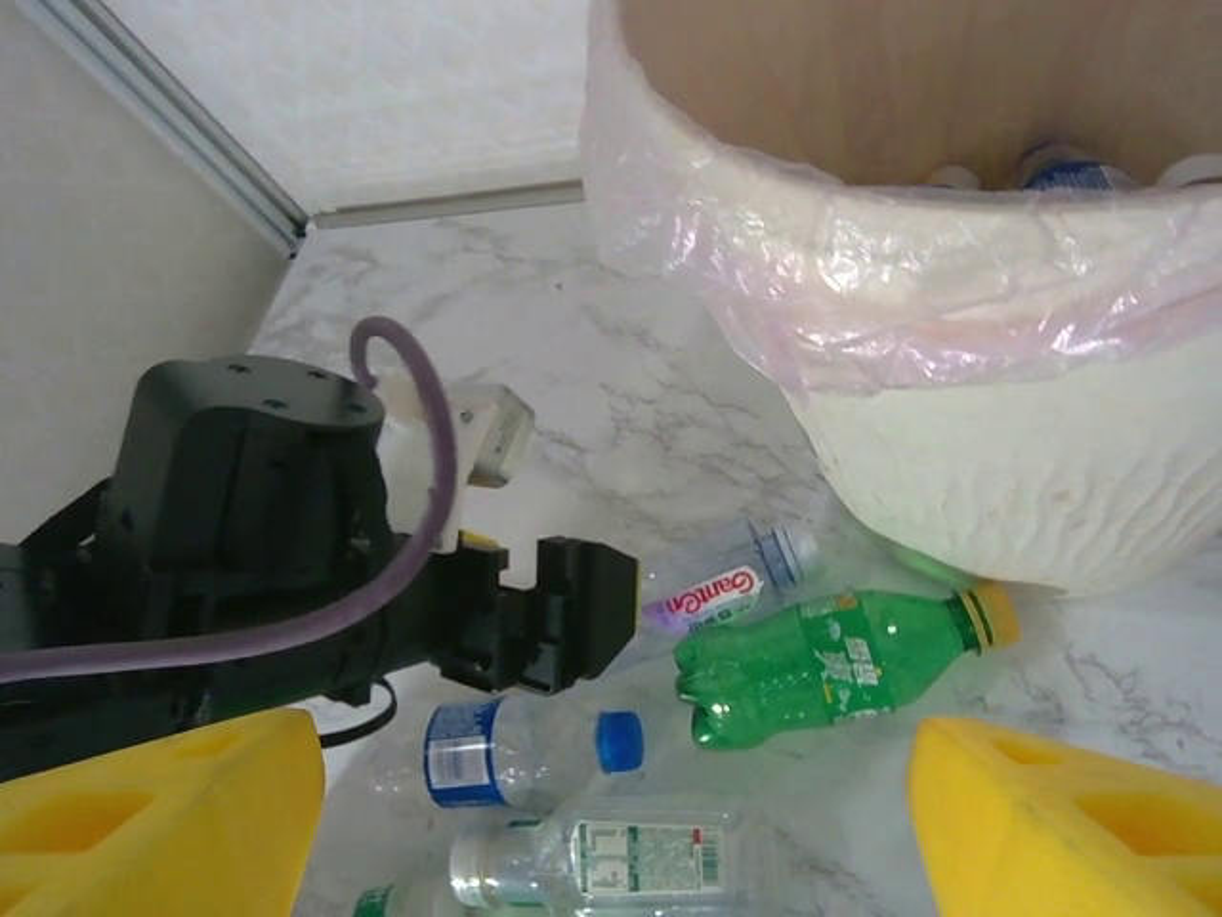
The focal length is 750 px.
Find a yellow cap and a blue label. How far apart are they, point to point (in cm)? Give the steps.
Yellow cap: at (990, 610), depth ≈ 34.8 cm
Blue label: at (461, 772), depth ≈ 39.3 cm
Offset in the image plane ≈ 27.2 cm
Depth offset = 39.3 − 34.8 = 4.5 cm
Distance = √(offset in the image plane² + depth offset²) = √(27.2² + 4.5²) = 27.6 cm
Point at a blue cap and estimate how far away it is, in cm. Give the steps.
Pixel: (617, 734)
Opposite edges: (620, 711), (620, 772)
Span in pixels = 772 − 711 = 61 px
True span ≈ 3.0 cm
Distance = focal length × true span ÷ span in pixels = 750 × 3.0 ÷ 61 = 36.9 cm
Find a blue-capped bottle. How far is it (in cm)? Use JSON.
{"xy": [520, 753], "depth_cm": 39.0}
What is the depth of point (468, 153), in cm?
68.2
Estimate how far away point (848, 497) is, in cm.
37.3
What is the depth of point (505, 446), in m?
0.325
